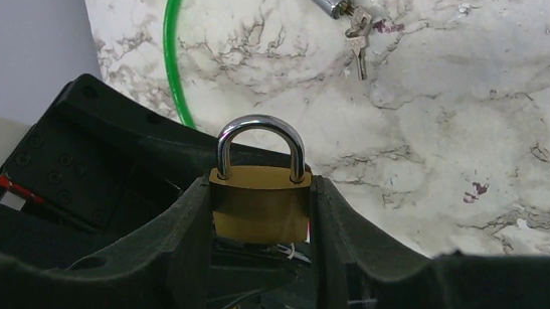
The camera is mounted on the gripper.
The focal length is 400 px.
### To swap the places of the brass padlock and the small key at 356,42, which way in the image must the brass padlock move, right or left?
Right.

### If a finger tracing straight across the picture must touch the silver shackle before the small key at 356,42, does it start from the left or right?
Left.

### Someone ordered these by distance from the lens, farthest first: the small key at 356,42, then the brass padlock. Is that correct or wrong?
Correct.

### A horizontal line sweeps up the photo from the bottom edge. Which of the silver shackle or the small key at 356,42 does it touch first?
The silver shackle.

